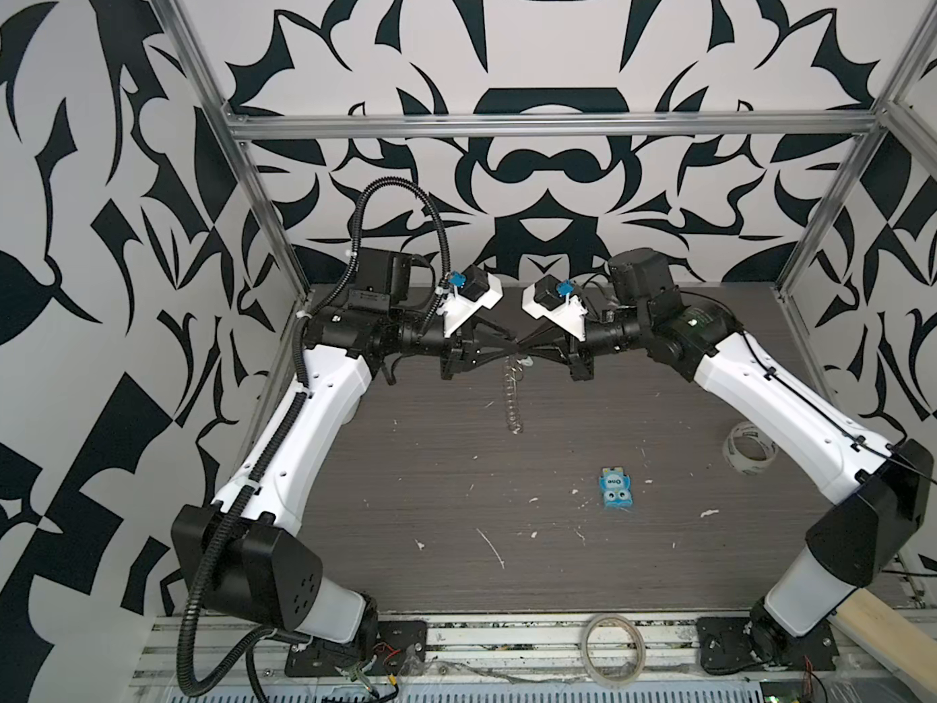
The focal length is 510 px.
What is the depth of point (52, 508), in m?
0.604
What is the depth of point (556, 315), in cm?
61.6
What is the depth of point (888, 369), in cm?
93.5
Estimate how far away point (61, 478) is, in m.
0.623
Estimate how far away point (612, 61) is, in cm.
87.4
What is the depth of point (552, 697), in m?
0.724
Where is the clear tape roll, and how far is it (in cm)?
(640, 634), 76.2 cm
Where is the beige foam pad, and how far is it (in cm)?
(936, 669), 71.3 cm
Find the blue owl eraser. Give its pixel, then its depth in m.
(617, 487), 0.899 m
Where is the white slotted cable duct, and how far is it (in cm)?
(419, 699), 71.6 cm
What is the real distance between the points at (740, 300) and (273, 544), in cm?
112.1
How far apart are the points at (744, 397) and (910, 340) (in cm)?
57.7
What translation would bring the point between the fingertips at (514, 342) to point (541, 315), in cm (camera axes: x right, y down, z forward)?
3.5, -3.3, -8.0
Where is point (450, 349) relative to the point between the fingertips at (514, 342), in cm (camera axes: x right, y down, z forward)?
-7.5, 0.7, -8.6
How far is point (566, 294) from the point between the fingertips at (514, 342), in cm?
12.5
